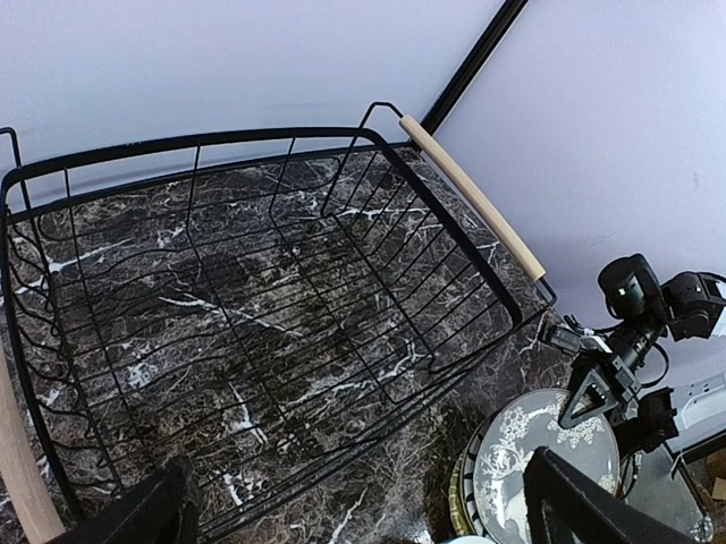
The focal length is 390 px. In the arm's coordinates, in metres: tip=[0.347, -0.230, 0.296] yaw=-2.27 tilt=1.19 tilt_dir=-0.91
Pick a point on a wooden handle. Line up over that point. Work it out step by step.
Wooden handle: pixel (442, 159)
Spot straight below the gripper: (222, 523)
Offset right in the picture ≈ 0.148 m
Offset up in the picture ≈ 0.357 m
Picture right, in the arm's axes = (cos(yaw), sin(yaw)) = (cos(-2.27), sin(-2.27)) = (-0.644, -0.765)
Picture up, in the arm's axes = (-sin(yaw), cos(yaw)) = (0.765, -0.644)
Move = offset right × picture right + offset up × picture up = 0.148 × (-0.644, -0.765) + 0.357 × (0.765, -0.644) = (0.178, -0.343) m
Target = tip + move = (0.347, -0.230) + (0.178, -0.343) = (0.525, -0.573) m
Length of the move = √(0.178² + (-0.343)²) = 0.386 m
Lined up before the move (within 0.02 m)? 0.386 ≥ 0.02, so no
